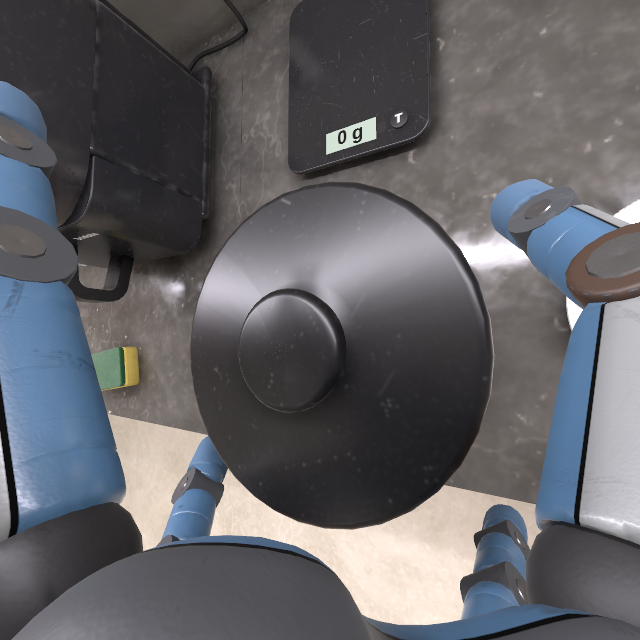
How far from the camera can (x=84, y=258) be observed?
510 mm

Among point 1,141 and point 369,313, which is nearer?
point 1,141

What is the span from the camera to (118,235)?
398 millimetres

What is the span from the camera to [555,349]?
10.84 inches

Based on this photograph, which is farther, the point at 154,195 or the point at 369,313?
the point at 154,195

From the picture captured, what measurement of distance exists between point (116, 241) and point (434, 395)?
1.461 ft

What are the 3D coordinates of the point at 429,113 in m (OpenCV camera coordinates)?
(0.106, -0.200, 0.322)

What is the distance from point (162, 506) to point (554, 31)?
7.565ft

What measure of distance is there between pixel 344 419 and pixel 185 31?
0.651m

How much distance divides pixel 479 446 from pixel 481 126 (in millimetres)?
297

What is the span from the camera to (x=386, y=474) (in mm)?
121

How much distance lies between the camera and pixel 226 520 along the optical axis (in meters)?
1.613

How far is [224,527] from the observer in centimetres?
161.7

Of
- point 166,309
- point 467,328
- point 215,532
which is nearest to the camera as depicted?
point 467,328

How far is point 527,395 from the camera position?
0.283 metres

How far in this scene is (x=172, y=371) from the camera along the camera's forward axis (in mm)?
521

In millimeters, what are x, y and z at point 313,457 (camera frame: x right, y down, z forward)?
(-3, 56, 136)

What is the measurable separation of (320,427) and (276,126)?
43.4 cm

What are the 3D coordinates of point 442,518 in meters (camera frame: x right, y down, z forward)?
(0.415, 0.672, 1.125)

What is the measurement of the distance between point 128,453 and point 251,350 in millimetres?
2373

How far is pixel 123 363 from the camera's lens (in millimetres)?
543

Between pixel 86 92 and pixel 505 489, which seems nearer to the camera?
pixel 505 489

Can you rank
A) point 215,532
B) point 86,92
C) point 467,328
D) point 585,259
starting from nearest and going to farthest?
point 585,259 → point 467,328 → point 86,92 → point 215,532
